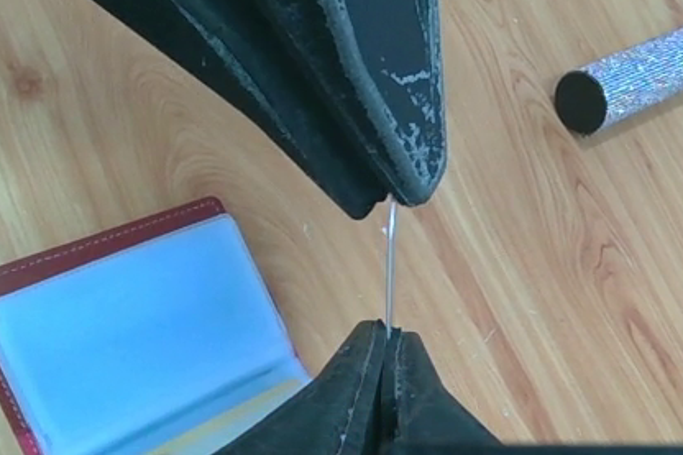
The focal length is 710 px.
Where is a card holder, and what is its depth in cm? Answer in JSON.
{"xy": [123, 327], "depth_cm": 25.3}
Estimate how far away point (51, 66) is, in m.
0.284
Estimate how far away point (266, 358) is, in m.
0.279
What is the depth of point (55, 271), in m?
0.255
